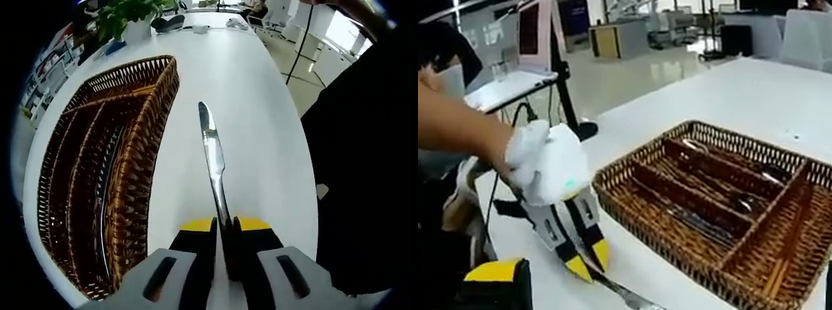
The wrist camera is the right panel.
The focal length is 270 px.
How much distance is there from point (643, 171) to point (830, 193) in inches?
12.44

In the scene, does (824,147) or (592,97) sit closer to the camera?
(824,147)

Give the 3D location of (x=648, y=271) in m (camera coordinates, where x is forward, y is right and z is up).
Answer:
(0.317, 0.025, -0.149)

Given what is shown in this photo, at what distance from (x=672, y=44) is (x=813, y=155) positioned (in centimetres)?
525.0

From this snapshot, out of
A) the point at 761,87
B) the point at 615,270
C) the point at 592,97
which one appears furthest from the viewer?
the point at 592,97

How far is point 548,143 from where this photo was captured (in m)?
0.232

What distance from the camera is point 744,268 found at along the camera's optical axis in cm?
27.8

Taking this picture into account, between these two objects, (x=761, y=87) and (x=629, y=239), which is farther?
(x=761, y=87)

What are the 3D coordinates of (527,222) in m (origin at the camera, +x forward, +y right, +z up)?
(0.444, -0.177, -0.119)

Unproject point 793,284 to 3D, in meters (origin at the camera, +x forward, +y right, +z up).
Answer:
(0.235, 0.187, -0.154)

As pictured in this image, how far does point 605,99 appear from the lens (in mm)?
3315

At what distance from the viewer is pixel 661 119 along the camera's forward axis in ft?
2.228

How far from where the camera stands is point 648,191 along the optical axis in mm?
442

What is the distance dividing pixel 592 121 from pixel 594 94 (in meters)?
2.920

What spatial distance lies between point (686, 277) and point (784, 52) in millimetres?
1121

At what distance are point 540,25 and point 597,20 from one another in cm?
617.1

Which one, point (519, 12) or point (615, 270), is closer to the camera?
point (615, 270)

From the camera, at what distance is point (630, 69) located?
431.5 cm

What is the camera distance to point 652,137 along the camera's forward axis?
608 millimetres

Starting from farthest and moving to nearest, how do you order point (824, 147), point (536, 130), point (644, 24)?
point (644, 24) > point (824, 147) > point (536, 130)

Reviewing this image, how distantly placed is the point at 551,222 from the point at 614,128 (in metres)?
0.439

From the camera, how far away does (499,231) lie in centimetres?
43.8

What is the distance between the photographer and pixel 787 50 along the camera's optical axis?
0.965 m
